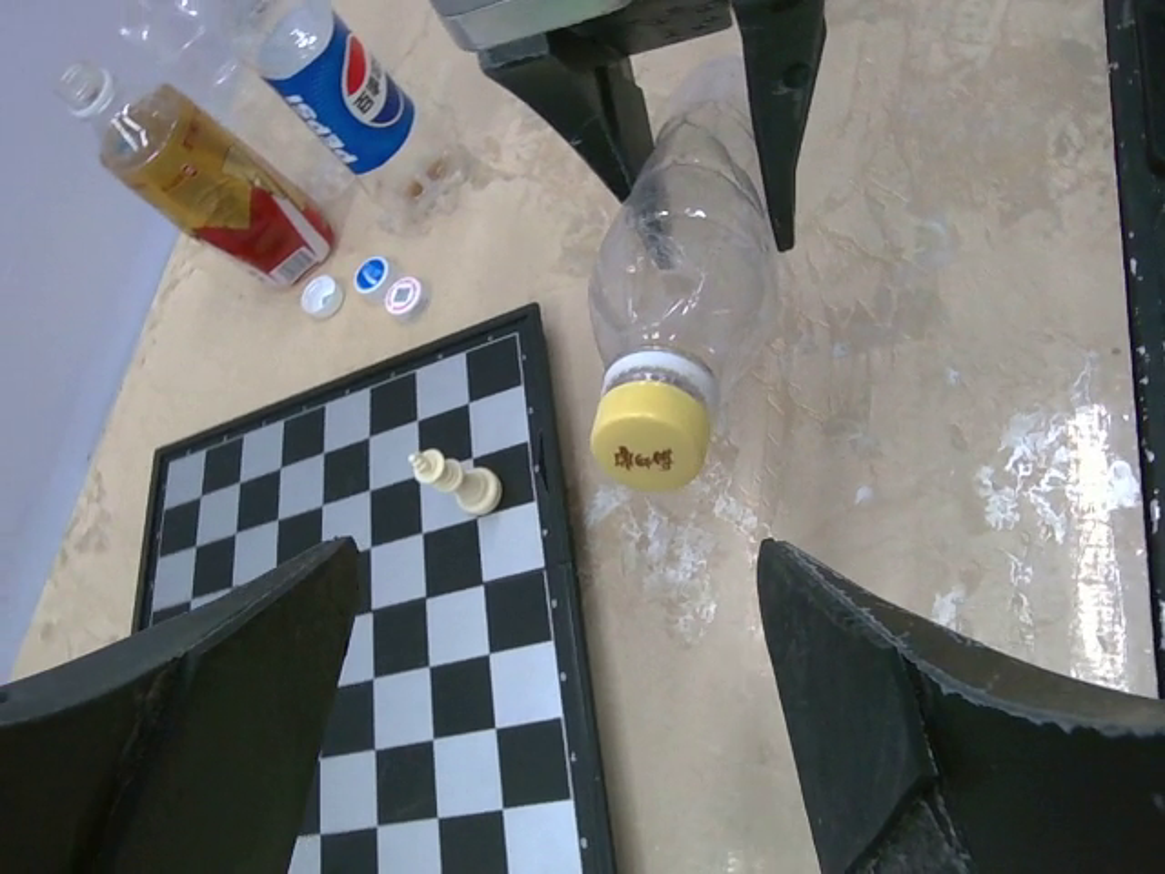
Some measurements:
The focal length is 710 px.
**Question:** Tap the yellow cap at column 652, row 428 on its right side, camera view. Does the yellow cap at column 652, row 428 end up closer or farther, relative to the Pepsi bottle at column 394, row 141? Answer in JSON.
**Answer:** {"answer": "closer"}

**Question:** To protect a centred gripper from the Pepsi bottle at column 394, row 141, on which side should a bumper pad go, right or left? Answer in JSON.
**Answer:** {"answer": "left"}

